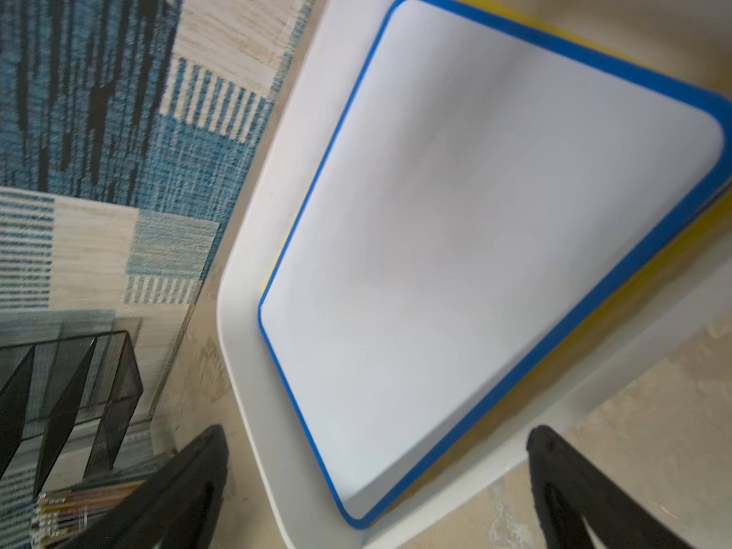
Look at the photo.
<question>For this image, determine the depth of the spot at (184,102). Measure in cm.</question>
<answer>Roughly 39.3 cm.</answer>
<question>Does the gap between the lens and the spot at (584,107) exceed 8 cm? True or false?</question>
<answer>True</answer>
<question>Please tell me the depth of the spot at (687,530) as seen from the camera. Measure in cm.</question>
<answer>Depth: 13.6 cm.</answer>
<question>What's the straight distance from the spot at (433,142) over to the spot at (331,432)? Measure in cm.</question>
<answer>Approximately 22.0 cm.</answer>
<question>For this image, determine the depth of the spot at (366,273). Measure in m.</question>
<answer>Approximately 0.238 m.</answer>
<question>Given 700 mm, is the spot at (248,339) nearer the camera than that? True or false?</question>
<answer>True</answer>
